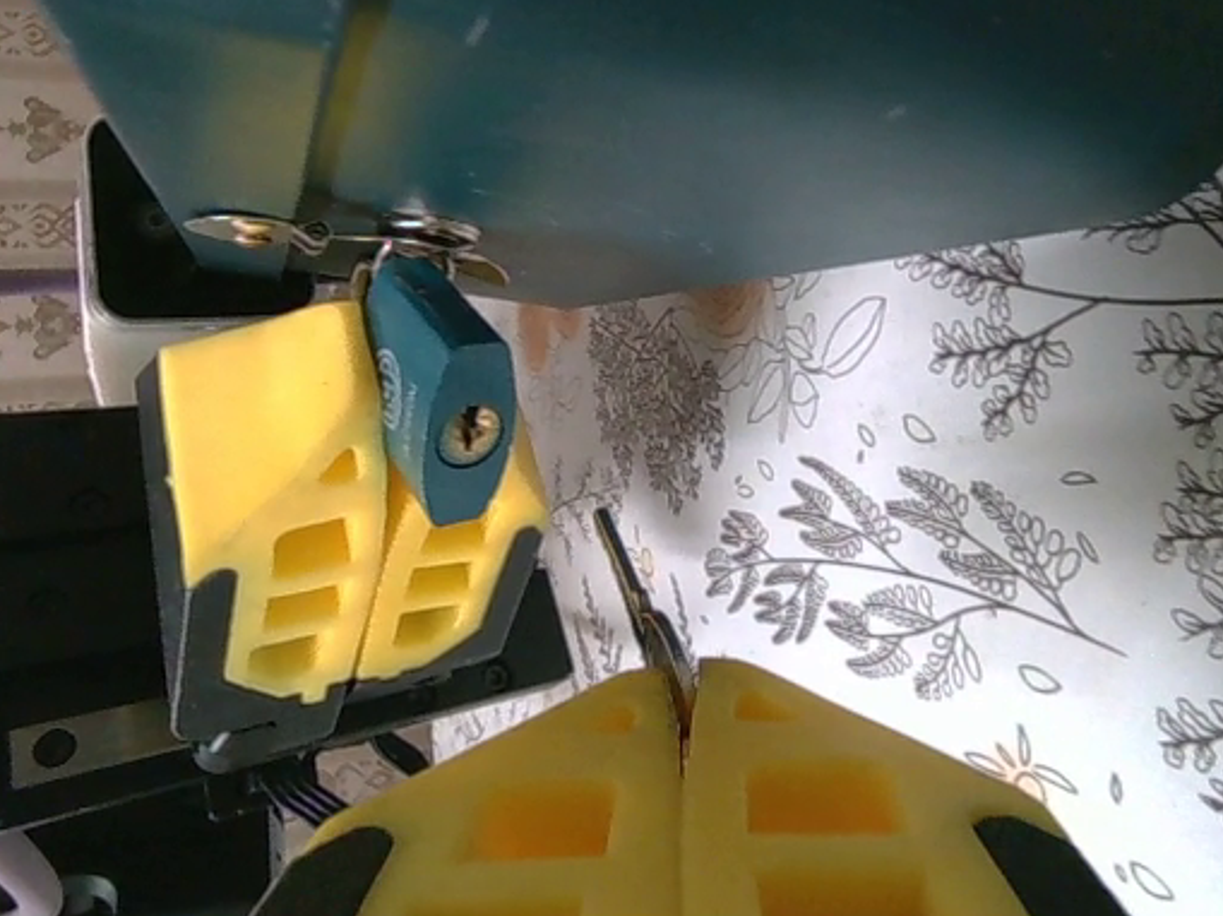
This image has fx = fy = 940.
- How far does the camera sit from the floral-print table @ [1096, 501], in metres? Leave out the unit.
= 0.108
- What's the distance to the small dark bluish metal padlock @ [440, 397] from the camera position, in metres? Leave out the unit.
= 0.104
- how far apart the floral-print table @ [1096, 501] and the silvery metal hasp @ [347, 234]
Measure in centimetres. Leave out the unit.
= 9.4
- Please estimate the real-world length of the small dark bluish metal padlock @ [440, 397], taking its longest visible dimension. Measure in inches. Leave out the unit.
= 1.3
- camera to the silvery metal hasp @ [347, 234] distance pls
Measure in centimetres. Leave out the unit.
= 11.3
